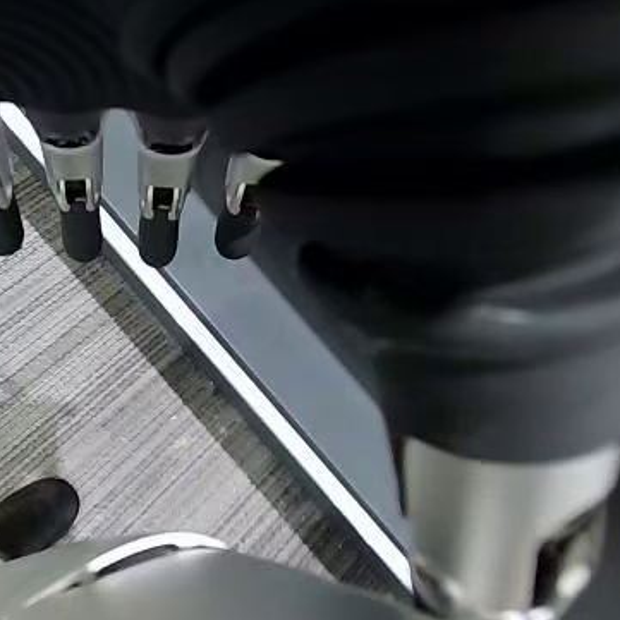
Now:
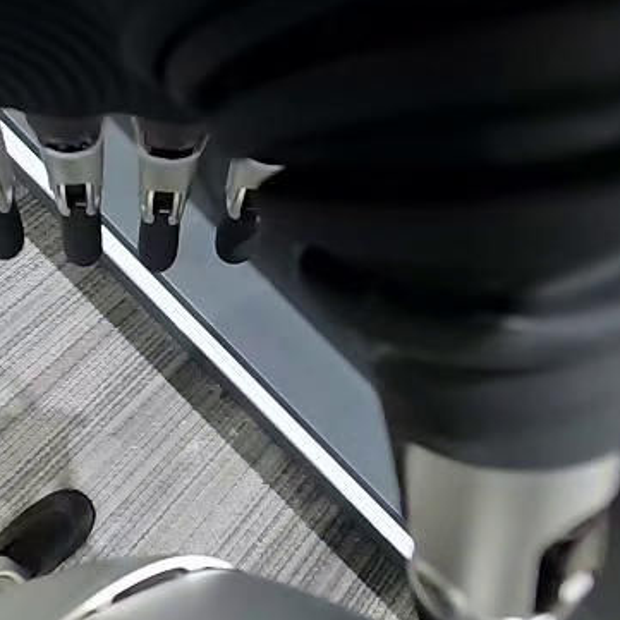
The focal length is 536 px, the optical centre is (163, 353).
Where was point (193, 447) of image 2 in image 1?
[181, 443]
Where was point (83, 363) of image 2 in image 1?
[76, 351]
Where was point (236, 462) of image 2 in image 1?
[223, 461]
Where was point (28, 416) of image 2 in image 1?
[17, 401]
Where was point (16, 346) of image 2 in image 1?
[9, 329]
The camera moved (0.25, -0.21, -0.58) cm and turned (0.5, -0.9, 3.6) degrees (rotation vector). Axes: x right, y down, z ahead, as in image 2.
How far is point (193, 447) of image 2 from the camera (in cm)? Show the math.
Match in image 1: (181, 443)
Lens distortion: small
With the camera's turn undone = (181, 443) rotated by (-0.5, 0.9, -3.6) degrees = (195, 446)
Shift in x = 195 − 193 = 2 px, too small to triangulate
Depth ≈ 56.6 cm
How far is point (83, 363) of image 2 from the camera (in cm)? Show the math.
Match in image 1: (76, 351)
Lens distortion: small
With the camera's turn undone = (76, 351) rotated by (-0.5, 0.9, -3.6) degrees = (85, 361)
Shift in x = 85 − 83 = 2 px, too small to triangulate
Depth ≈ 57.0 cm
